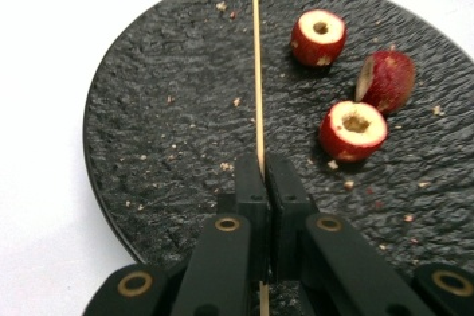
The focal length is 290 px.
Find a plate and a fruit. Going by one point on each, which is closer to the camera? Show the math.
Plate: pixel (168, 133), depth ~ 13.9 cm
Fruit: pixel (318, 30), depth ~ 16.3 cm
Depths: 13.9 < 16.3
Closer to the camera: plate
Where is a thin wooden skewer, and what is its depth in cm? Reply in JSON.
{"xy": [259, 85], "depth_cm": 15.7}
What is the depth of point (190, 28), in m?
0.17
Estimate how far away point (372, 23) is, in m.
0.18
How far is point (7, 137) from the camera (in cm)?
14.8
